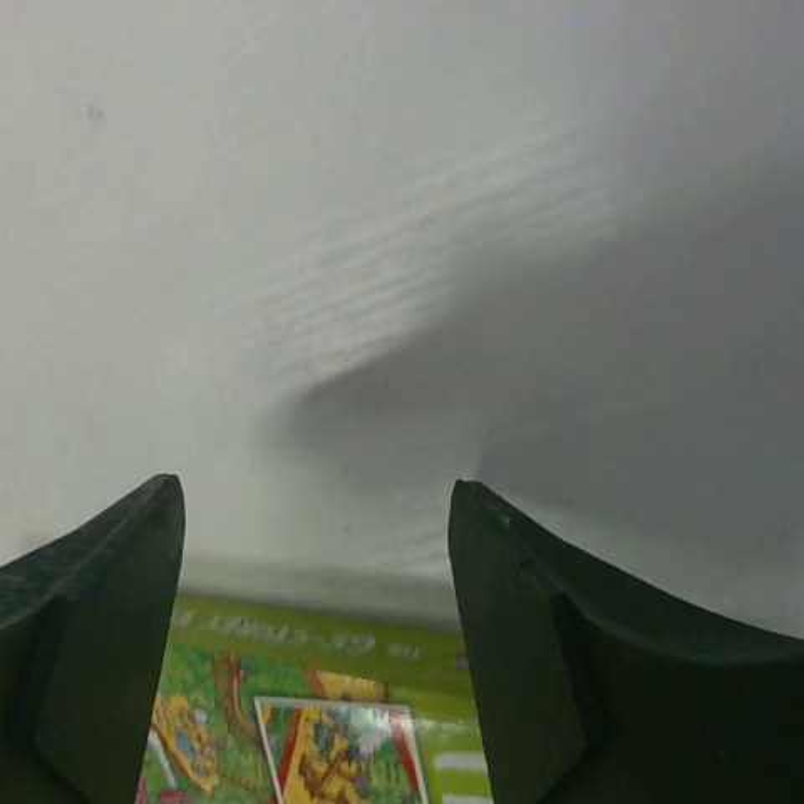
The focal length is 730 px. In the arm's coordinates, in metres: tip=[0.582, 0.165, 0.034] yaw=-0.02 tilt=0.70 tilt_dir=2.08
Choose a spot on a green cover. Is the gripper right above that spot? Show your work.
Green cover: at (329, 722)
Where the gripper would land: (345, 461)
Offset right in the picture ≈ 0.005 m (measured in the arm's xy plane; from this camera angle, the point appears left of the landing spot)
Offset up in the picture ≈ -0.052 m
Picture right, in the arm's axes = (cos(yaw), sin(yaw)) = (cos(-0.02), sin(-0.02)) = (1.000, -0.020)
Picture up, in the arm's axes = (-sin(yaw), cos(yaw)) = (0.020, 1.000)
Move = offset right * picture right + offset up * picture up = 0.005 * (1.000, -0.020) + (-0.052) * (0.020, 1.000) = (0.004, -0.052) m
Goal = tip + move = (0.582, 0.165) + (0.004, -0.052) = (0.586, 0.113) m
Length of the move = sqrt(0.004^2 + (-0.052)^2) = 0.052 m
Lined up (within 0.02 m)? 0.052 >= 0.02, so no
